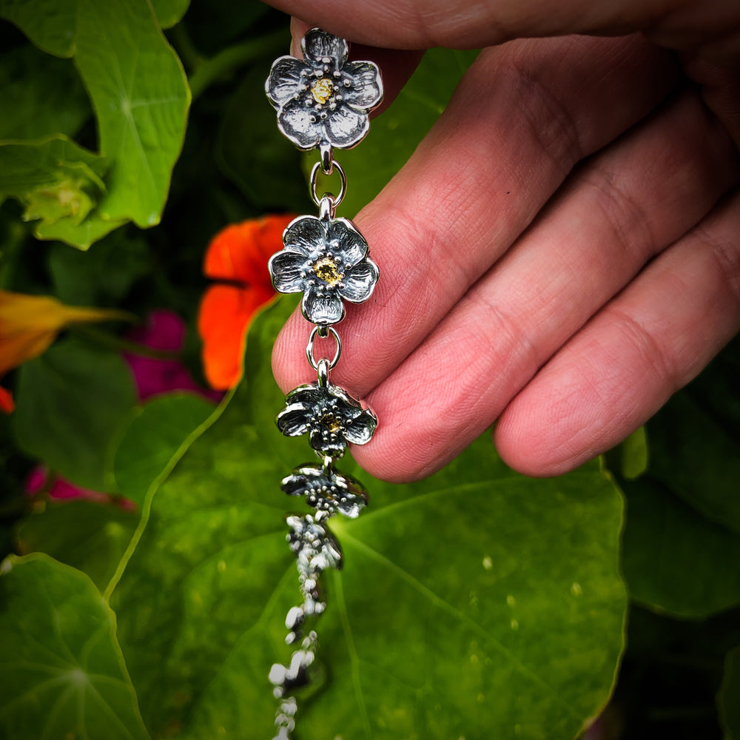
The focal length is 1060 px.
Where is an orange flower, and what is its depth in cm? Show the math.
Pixel: (237, 294)
Endpoints: (211, 386), (257, 219)
Apparent size = sqrt((257 - 211)^2 + (386 - 219)^2) = 173 px
Actual size ≈ 2.9 cm
Depth = focal length * actual size / apparent size = 1060 * 2.9 / 173 = 17.8 cm
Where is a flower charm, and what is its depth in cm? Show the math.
Pixel: (324, 93)
Endpoints: (303, 37), (346, 148)
Apparent size = sqrt((346 - 303)^2 + (148 - 37)^2) = 119 px
Actual size ≈ 1.6 cm
Depth = focal length * actual size / apparent size = 1060 * 1.6 / 119 = 14.3 cm
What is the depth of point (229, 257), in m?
0.177
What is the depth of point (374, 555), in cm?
17.1
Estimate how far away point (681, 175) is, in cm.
16.2
